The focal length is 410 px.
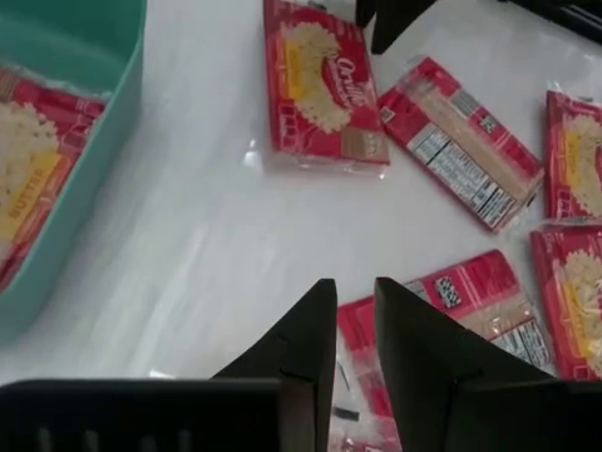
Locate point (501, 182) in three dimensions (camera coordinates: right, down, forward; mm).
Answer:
(185, -40, 367)

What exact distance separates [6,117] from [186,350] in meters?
0.198

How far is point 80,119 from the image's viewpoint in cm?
29.4

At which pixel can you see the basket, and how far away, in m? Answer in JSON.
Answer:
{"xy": [20, 293], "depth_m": 0.212}

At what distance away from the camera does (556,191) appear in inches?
14.85

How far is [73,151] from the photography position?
0.932 ft

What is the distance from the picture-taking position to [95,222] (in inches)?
11.48

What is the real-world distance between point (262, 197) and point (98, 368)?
163mm

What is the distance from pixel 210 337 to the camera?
0.926ft

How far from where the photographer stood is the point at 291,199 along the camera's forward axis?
0.330 metres

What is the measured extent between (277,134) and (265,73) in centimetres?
7.1

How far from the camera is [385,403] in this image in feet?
0.924

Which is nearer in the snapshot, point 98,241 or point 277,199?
point 98,241

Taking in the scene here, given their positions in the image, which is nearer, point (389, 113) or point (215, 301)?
point (215, 301)

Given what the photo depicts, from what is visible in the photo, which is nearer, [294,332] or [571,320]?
[294,332]

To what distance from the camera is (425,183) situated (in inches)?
14.25

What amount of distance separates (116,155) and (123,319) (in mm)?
119

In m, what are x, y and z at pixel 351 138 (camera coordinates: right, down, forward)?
(0.044, -0.074, 0.346)
